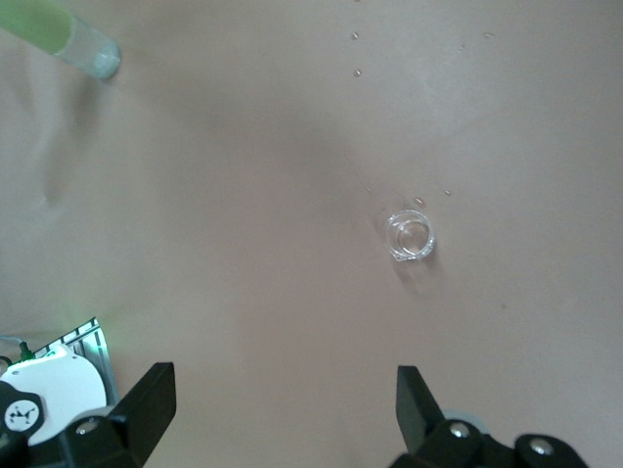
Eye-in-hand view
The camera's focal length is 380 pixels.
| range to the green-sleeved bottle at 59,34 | 56.3 cm |
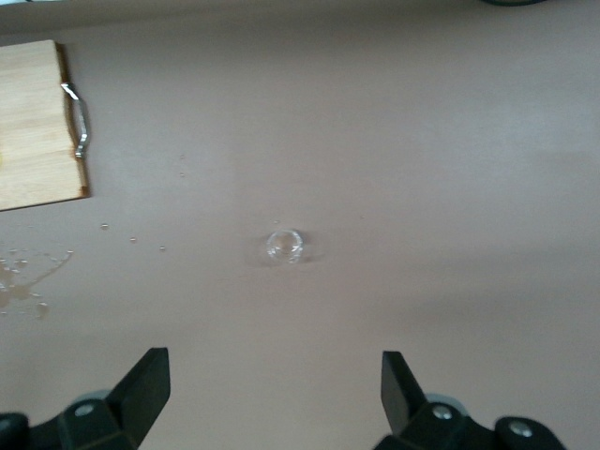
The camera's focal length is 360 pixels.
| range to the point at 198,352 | 59.6 cm |
